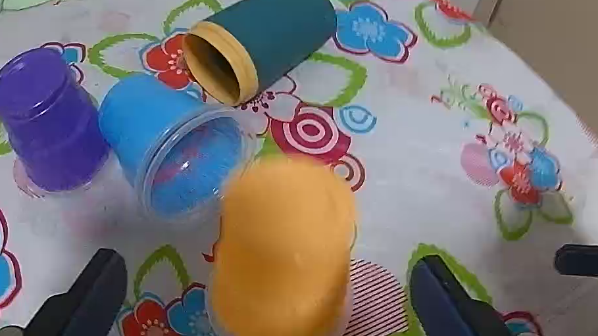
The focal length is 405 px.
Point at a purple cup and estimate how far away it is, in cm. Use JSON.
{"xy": [42, 118], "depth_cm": 19.9}
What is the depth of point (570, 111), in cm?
29.8
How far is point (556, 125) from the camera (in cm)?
28.9
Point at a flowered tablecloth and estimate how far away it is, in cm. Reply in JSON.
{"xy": [458, 184], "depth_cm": 25.7}
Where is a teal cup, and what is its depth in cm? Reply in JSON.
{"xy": [264, 40], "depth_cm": 26.2}
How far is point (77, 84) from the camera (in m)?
0.224
